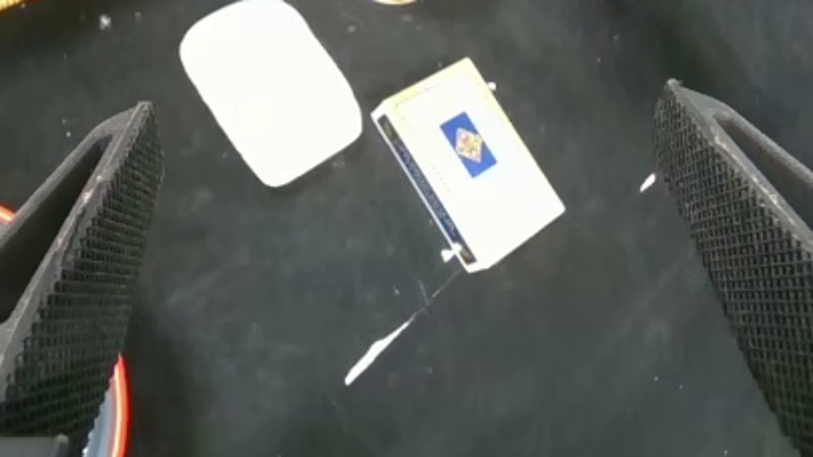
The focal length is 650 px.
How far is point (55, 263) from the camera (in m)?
0.081
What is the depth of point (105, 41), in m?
0.297
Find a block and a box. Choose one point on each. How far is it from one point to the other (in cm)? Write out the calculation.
Block: pixel (272, 89), depth ≈ 30.1 cm
Box: pixel (468, 165), depth ≈ 32.4 cm
Gap in the image plane ≈ 10.2 cm
Depth gap = 32.4 - 30.1 = 2.3 cm
Distance = sqrt(gap in the image plane^2 + depth gap^2) = sqrt(10.2^2 + 2.3^2) = 10.5 cm
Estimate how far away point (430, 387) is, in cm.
29.5
